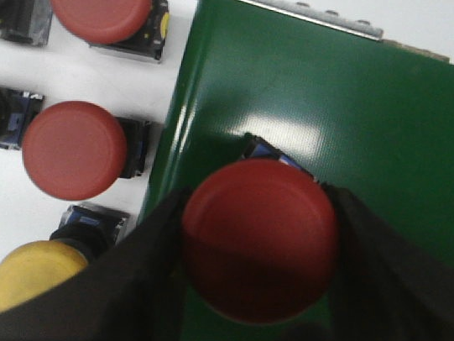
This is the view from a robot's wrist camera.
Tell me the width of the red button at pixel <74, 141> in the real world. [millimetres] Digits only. 37
